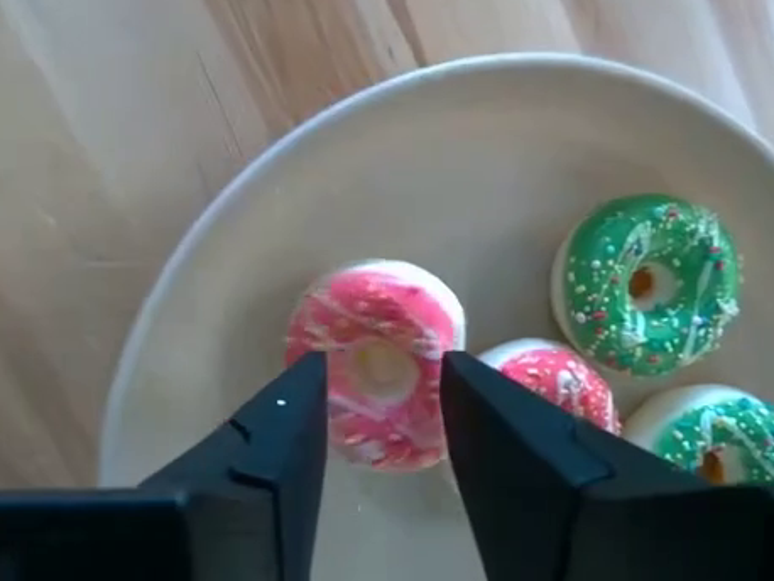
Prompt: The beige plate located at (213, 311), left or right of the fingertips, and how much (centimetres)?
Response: Left: 4.1 centimetres

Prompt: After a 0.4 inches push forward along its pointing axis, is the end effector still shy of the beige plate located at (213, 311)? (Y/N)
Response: Y

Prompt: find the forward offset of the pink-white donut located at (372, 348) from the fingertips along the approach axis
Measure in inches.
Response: ~0.7 inches

